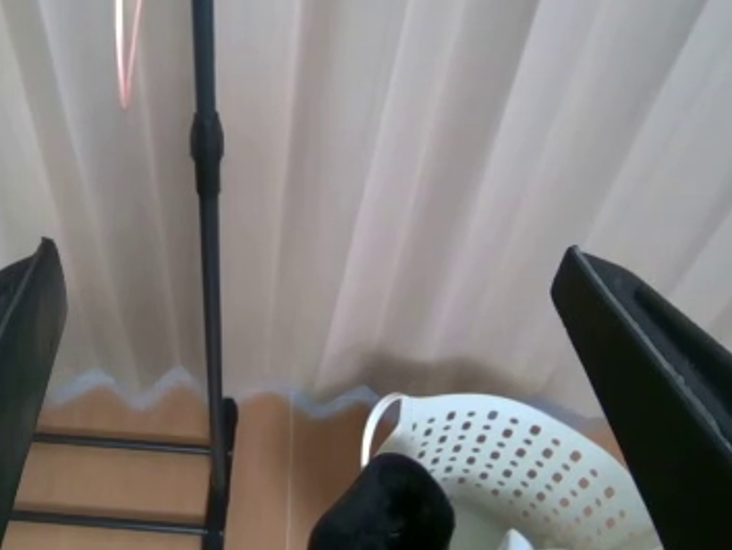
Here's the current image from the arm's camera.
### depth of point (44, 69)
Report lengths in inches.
about 32.4 in

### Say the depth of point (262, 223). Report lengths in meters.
about 1.105 m

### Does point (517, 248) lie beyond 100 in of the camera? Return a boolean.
false

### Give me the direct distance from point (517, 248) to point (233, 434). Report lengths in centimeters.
about 66.2 cm

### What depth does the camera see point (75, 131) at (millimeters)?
about 880 mm

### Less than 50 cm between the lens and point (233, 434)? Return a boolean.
false

